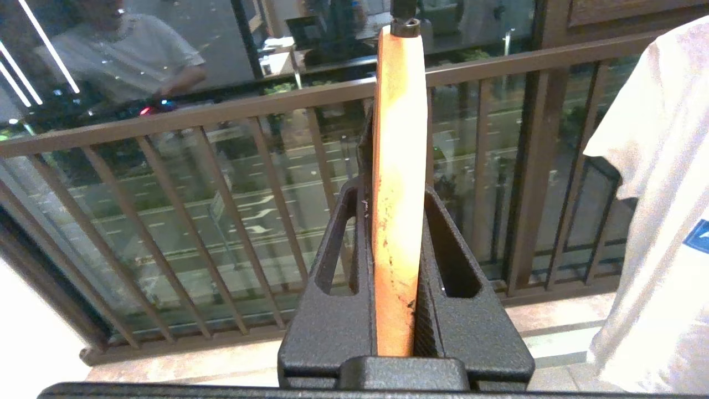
What distance is the spot at pixel (275,326) from the camera at in m? Answer in a sentence.
=> In camera coordinates, the spot at pixel (275,326) has a depth of 1.192 metres.
If I'm looking through this camera, how far away is the spot at pixel (256,224) in m? Answer in a sentence.
=> The depth at the spot at pixel (256,224) is 0.942 metres.
Give me the range from the camera to the spot at pixel (349,156). Give it in m. Answer in a sentence.
=> In this image, the depth of the spot at pixel (349,156) is roughly 0.849 metres.
Estimate the camera's range to the spot at pixel (692,90). Give it in m. Answer in a sentence.
=> The photo places the spot at pixel (692,90) at a depth of 0.479 metres.
Distance from camera: which is greater, the spot at pixel (596,270) or the spot at pixel (60,226)? Answer in a sentence.
=> When the spot at pixel (596,270) and the spot at pixel (60,226) are compared by camera distance, the farther is the spot at pixel (596,270).
What's the distance from my viewpoint to the spot at pixel (576,213) in m? Answer in a sentence.
=> The spot at pixel (576,213) has a depth from the camera of 0.997 metres.
